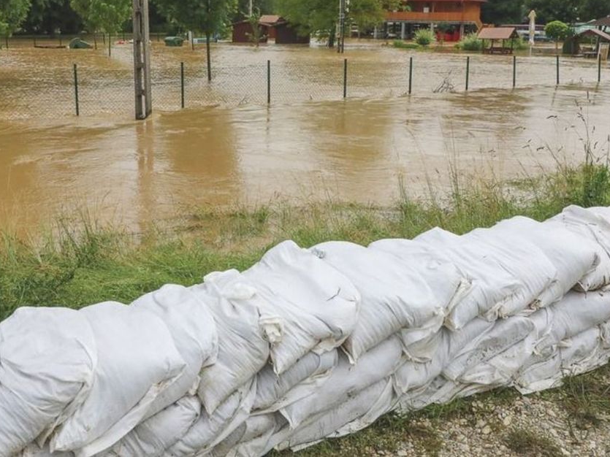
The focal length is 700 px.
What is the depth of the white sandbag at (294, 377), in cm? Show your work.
Edge pixels: (252, 406), (338, 351)
Actual span ≈ 44.1 cm
Span in the image = √((338 - 252)² + (406 - 351)²) = 102 px
Distance from the camera = focal length · actual span / span in the image = 700 · 44.1 / 102 = 302.6 cm
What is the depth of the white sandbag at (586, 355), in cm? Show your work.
Edge pixels: (560, 356), (601, 346)
Actual span ≈ 23.1 cm
Span in the image = √((601 - 560)² + (356 - 346)²) = 42 px
Distance from the camera = focal length · actual span / span in the image = 700 · 23.1 / 42 = 385.0 cm
